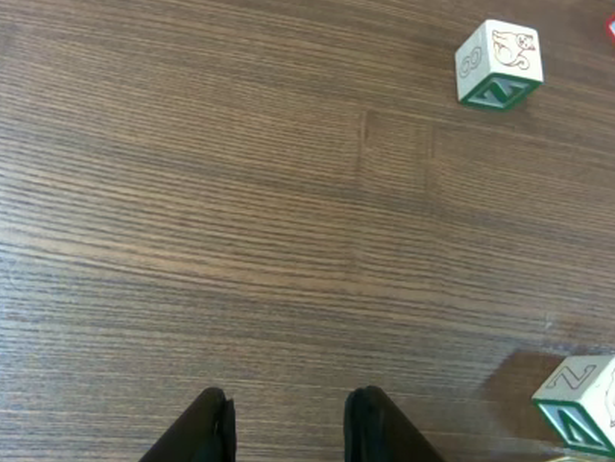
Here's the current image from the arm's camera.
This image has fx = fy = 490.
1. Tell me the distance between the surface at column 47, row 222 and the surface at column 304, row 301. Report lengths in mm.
109 millimetres
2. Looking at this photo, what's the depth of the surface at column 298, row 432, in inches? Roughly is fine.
8 inches
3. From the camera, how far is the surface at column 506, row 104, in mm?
263 millimetres
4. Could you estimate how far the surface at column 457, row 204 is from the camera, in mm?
246 millimetres
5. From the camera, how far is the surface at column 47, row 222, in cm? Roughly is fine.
19 centimetres
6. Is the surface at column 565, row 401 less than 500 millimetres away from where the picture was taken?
yes
